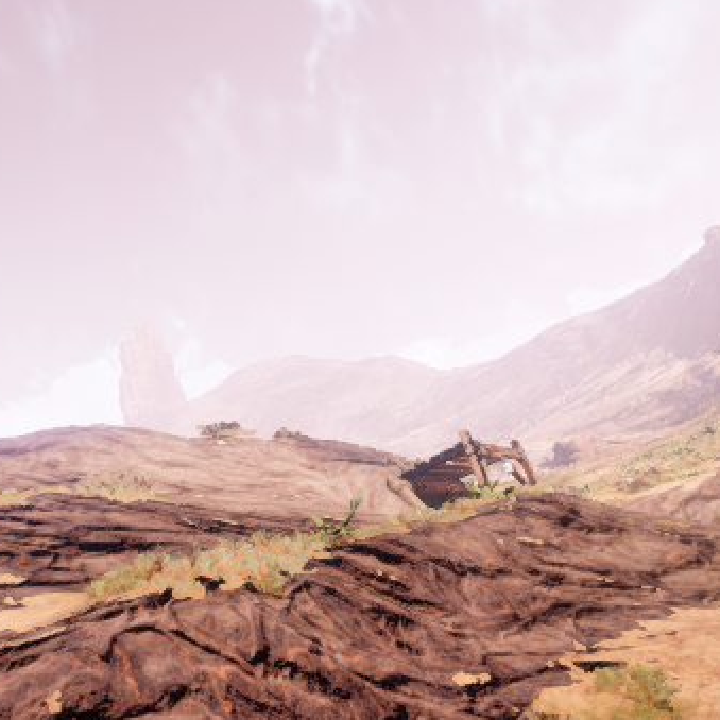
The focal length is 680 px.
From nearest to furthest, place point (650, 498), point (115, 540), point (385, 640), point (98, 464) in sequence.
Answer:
point (385, 640), point (115, 540), point (98, 464), point (650, 498)

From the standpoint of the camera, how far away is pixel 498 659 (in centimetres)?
588

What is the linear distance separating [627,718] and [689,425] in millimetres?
64457

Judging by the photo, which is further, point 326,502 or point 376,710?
point 326,502

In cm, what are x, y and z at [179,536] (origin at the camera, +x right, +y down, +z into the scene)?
(-254, 251, 912)

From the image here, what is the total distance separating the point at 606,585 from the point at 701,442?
35675 millimetres

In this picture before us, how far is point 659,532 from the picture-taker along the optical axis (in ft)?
34.3

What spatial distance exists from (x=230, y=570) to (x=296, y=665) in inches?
44.9

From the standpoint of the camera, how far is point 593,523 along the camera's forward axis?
10.5 metres

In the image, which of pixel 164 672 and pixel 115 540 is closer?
pixel 164 672

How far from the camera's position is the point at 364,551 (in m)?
7.36

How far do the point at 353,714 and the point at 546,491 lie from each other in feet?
27.0

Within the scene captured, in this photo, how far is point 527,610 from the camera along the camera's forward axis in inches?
284

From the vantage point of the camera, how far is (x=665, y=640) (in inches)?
250

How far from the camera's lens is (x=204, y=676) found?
4379 millimetres

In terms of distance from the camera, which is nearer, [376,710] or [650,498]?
[376,710]

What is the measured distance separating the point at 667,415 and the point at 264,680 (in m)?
78.9

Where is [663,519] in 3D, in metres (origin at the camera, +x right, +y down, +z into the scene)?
(4.91, 2.69, 11.35)

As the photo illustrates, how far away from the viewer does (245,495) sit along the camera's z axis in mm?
13597

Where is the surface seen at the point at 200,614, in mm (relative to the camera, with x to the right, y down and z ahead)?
(-1215, 1953, 4899)

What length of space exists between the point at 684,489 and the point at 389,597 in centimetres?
1924

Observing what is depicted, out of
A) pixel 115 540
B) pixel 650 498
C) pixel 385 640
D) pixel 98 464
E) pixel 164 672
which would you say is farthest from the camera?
pixel 650 498

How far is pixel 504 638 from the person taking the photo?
251 inches
